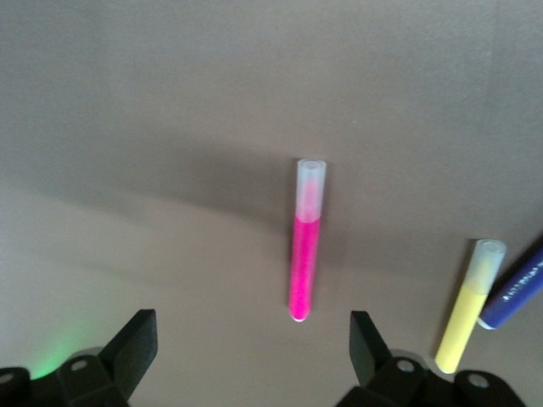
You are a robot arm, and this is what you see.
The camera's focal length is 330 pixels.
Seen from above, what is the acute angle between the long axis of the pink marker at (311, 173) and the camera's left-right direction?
~90 deg
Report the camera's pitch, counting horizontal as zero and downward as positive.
~56 deg
